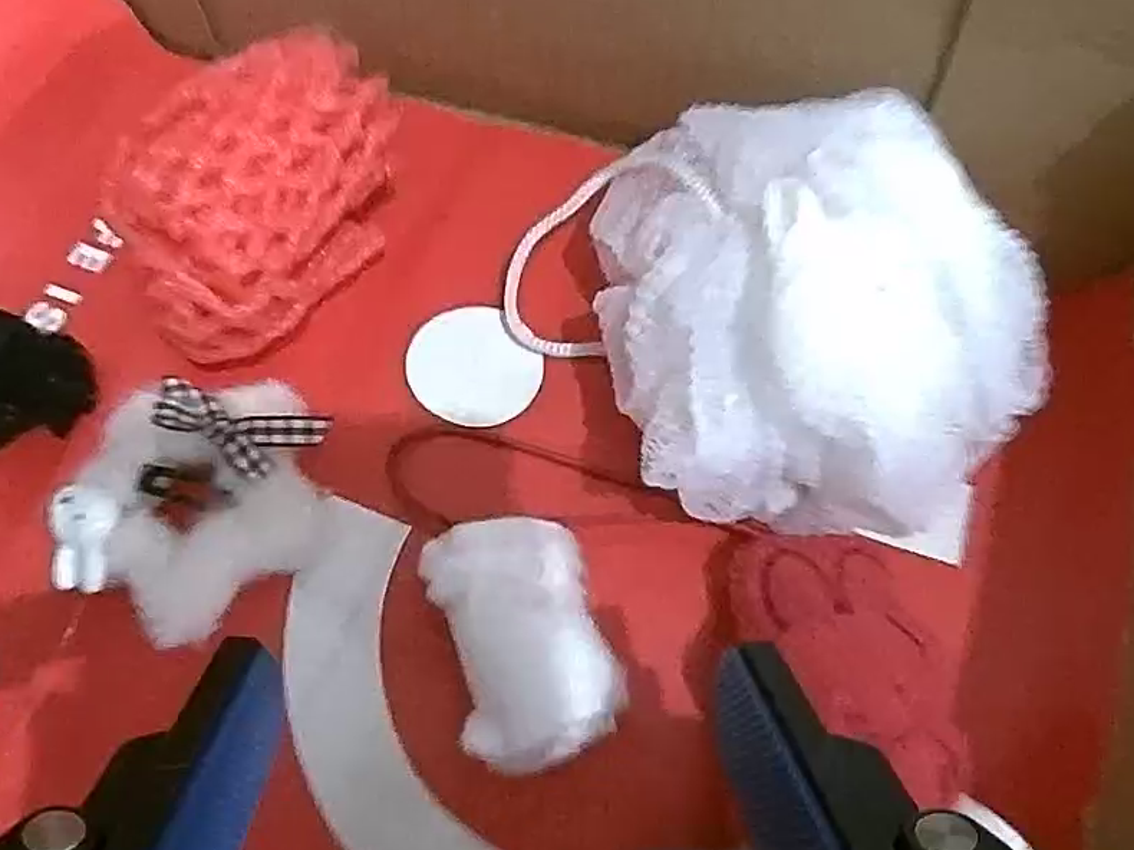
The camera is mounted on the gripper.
<question>I'm trying to figure out the layout here. Is the black frilly scrunchie on the left or the right of the white fuzzy roll in the photo?</question>
<answer>Left</answer>
<question>Must the white netted bath pouf go left or right to be in the horizontal centre of the picture?</question>
<answer>Left</answer>
<question>Does the white fuzzy roll measure under 0.5 inches across?</question>
<answer>Nope</answer>
<question>Should the white fuzzy roll go down or up in the frame in order to reach the black frilly scrunchie?</question>
<answer>Up</answer>
<question>Against the white fuzzy roll, is the white netted bath pouf down or up in the picture?</question>
<answer>Up</answer>
